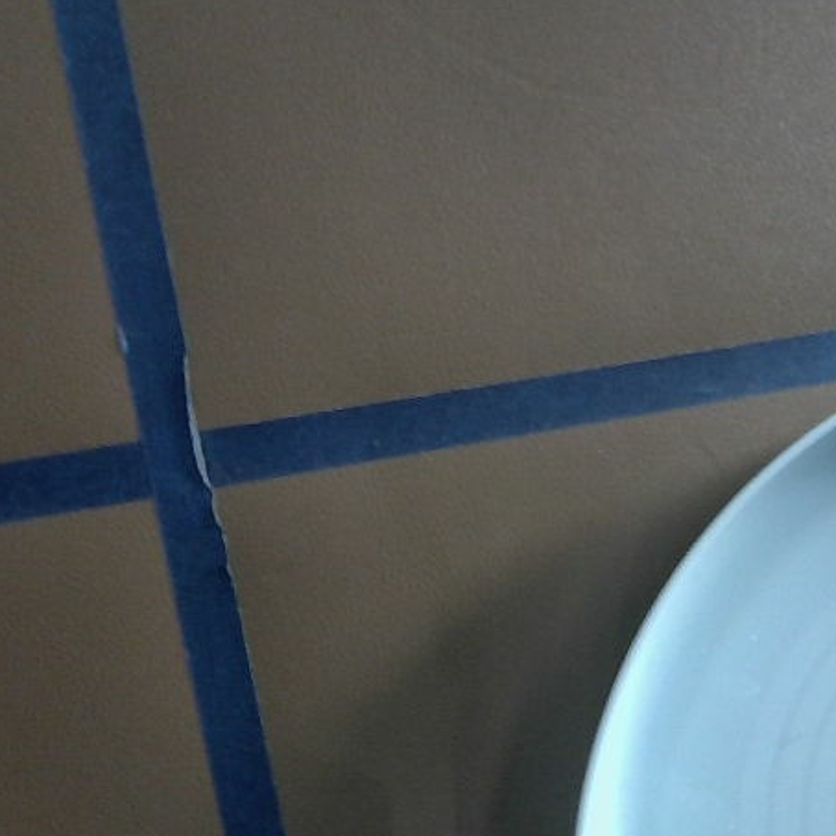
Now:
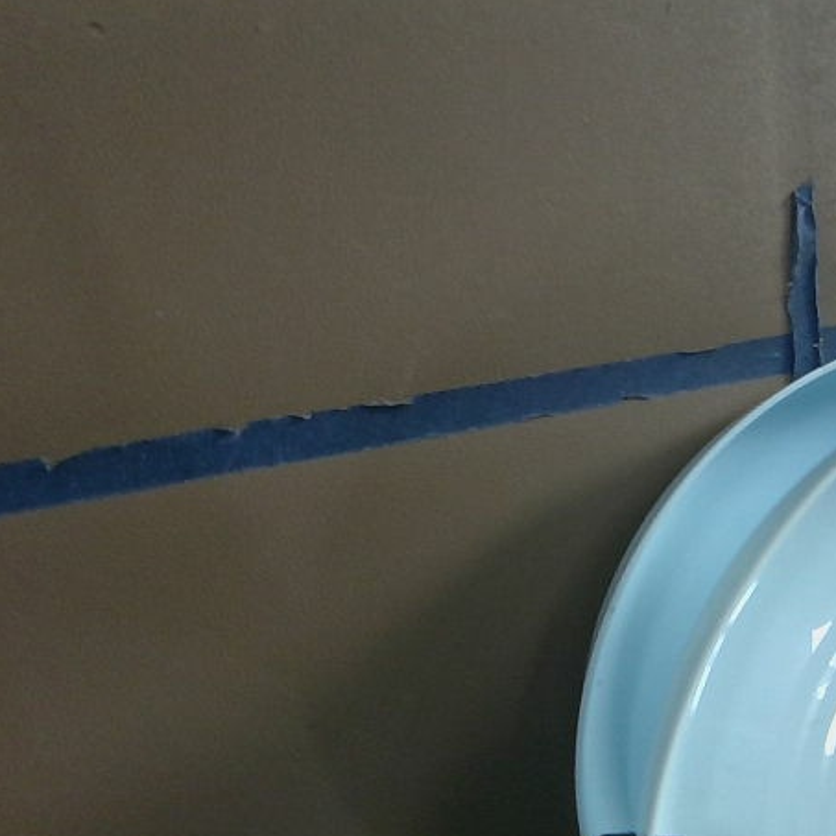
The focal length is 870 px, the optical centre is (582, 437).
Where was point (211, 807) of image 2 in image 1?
out of view
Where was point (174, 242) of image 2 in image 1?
out of view
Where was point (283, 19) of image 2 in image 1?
out of view
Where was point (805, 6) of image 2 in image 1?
out of view
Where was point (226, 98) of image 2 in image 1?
out of view
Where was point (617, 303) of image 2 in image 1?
out of view
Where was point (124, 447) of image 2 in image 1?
out of view
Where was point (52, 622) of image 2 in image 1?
out of view
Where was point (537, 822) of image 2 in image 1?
out of view
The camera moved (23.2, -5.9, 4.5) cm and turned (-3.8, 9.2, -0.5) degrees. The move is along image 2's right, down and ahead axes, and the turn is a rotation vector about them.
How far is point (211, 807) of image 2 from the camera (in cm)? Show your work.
Match in image 1: out of view, so can't triangulate
Depth by eye ≈ 18.4 cm
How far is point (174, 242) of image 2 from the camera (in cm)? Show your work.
Match in image 1: out of view, so can't triangulate
Depth by eye ≈ 16.7 cm
